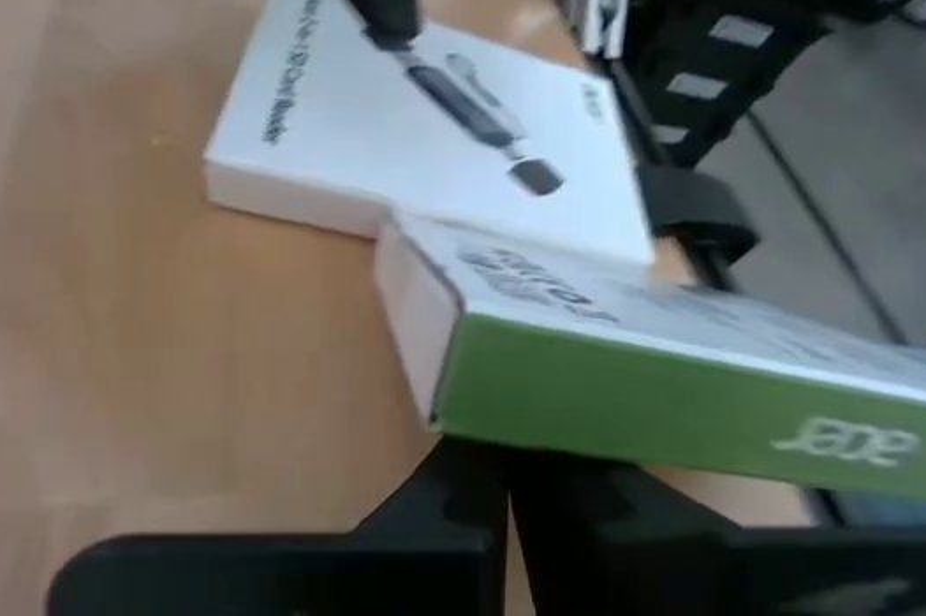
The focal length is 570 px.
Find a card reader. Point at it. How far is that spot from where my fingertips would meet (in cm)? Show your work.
Where the fingertips would meet: at (501, 404), depth ~ 11.0 cm
Card reader: at (428, 113), depth ~ 16.2 cm
Ahead = object depth - fingertip depth = 16.2 - 11.0 = 5.2 cm
Right of the fingertips ~ -1.6 cm
Down from the fingertips ~ -7.3 cm
Total distance = sqrt(ahead**2 + right**2 + down**2) = sqrt(5.2**2 + (-1.6)**2 + (-7.3)**2) = 9.1 cm
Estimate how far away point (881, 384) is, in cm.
7.9
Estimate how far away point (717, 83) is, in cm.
40.3
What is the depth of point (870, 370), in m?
0.086
